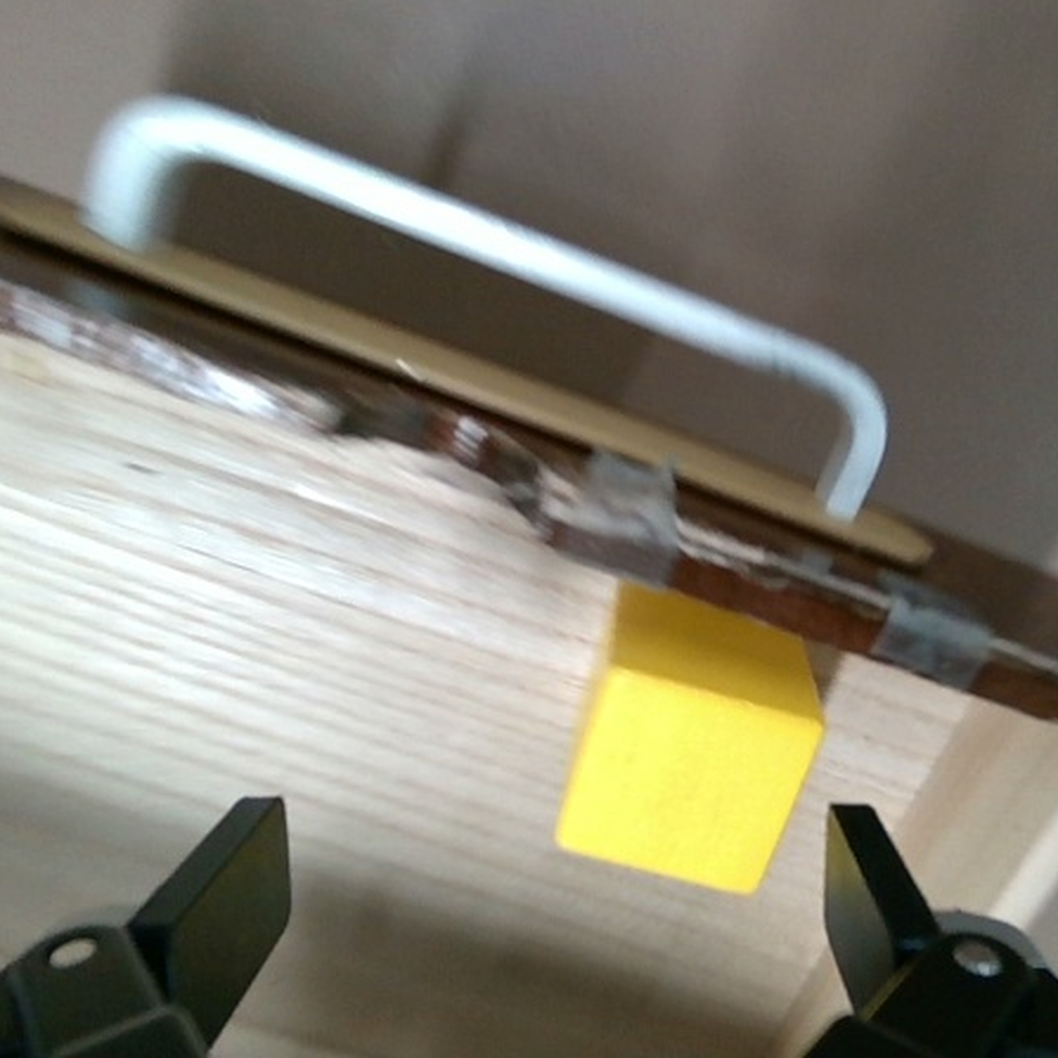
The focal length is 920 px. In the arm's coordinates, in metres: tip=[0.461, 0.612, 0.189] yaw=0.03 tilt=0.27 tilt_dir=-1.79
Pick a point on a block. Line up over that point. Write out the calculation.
Block: at (706, 725)
Going straight down, the gripper lands at: (590, 678)
Gap right in the picture ≈ 0.026 m
Gap up in the picture ≈ -0.005 m
Picture right, in the arm's axes = (cos(yaw), sin(yaw)) = (cos(0.03), sin(0.03)) = (1.000, 0.030)
Picture up, in the arm's axes = (-sin(yaw), cos(yaw)) = (-0.030, 1.000)
Move = gap right · picture right + gap up · picture up = 0.026 · (1.000, 0.030) + (-0.005) · (-0.030, 1.000) = (0.026, -0.004) m
New position = tip + move = (0.461, 0.612) + (0.026, -0.004) = (0.487, 0.608) m
Distance to move = √(0.026² + (-0.004)²) = 0.026 m
Lined up already (within 0.02 m)? 0.026 ≥ 0.02, so no
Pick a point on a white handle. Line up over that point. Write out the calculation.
White handle: at (155, 136)
Going straight down, the gripper lands at: (590, 678)
Gap right in the picture ≈ -0.082 m
Gap up in the picture ≈ 0.116 m
Picture right, in the arm's axes = (cos(yaw), sin(yaw)) = (cos(0.03), sin(0.03)) = (1.000, 0.030)
Picture up, in the arm's axes = (-sin(yaw), cos(yaw)) = (-0.030, 1.000)
Move = gap right · picture right + gap up · picture up = -0.082 · (1.000, 0.030) + 0.116 · (-0.030, 1.000) = (-0.085, 0.114) m
New position = tip + move = (0.461, 0.612) + (-0.085, 0.114) = (0.376, 0.726) m
Distance to move = √((-0.085)² + 0.114²) = 0.142 m
Lined up already (within 0.02 m)? 0.142 ≥ 0.02, so no
